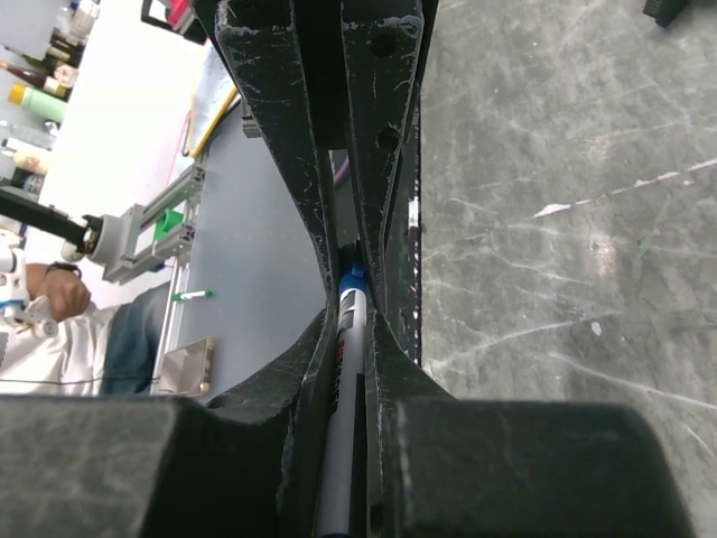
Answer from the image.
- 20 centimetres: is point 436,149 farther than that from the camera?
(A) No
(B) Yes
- B
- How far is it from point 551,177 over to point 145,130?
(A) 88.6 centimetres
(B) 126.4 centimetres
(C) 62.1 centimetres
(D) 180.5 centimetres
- D
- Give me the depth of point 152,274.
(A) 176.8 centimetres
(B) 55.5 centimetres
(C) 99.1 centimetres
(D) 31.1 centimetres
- C
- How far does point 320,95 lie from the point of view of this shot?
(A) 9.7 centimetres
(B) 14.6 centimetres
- B
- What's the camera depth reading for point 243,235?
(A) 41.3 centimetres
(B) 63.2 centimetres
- B
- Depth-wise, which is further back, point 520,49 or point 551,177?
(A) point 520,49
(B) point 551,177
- A
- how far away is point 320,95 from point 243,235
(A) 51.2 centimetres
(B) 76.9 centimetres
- A
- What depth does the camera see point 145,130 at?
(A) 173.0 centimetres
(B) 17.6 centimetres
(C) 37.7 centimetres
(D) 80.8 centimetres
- A
